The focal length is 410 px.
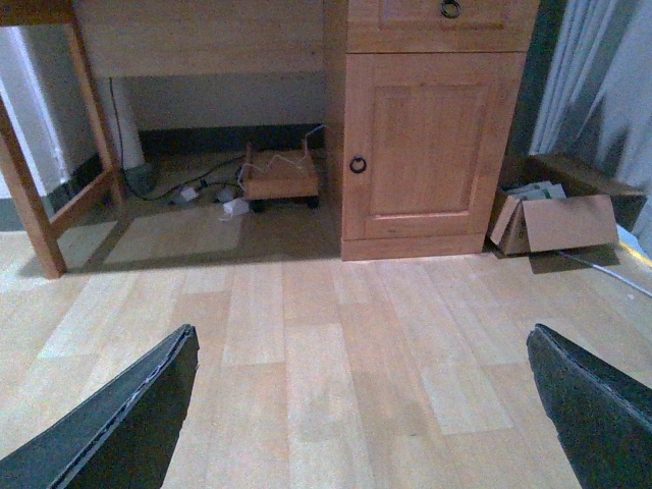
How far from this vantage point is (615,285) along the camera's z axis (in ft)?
3.29

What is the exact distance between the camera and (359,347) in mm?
862

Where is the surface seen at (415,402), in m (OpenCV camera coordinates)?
(0.161, 0.279, 0.735)

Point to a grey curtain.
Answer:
(596,83)

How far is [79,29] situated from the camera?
1085 millimetres

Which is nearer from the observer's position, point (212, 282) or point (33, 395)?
point (33, 395)

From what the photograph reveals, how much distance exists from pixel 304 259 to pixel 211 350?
0.39 meters

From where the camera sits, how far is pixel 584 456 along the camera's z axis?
0.08 meters

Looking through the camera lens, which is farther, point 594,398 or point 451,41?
point 451,41

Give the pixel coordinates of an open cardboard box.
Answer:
[555, 218]

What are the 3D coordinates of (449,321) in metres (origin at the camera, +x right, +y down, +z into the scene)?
(0.281, 0.164, 0.924)

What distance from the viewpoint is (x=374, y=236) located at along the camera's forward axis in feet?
3.66

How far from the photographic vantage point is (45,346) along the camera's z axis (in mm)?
873

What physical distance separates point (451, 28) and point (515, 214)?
1.597 feet

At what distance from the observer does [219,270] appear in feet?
3.65

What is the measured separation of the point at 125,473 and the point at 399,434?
688 mm

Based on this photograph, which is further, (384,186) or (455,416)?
(384,186)

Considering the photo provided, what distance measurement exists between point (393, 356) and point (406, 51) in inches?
25.95

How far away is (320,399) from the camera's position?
74.7 cm
